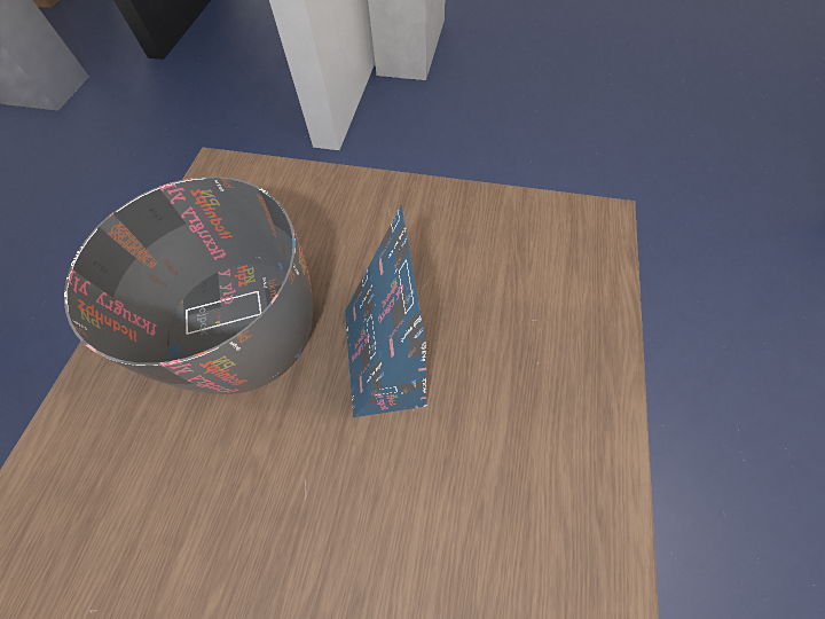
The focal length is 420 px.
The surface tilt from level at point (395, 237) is 65 degrees.
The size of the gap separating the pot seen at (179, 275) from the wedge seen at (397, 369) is 0.030 metres.
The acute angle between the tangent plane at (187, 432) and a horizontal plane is 0 degrees.
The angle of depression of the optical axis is 62 degrees.
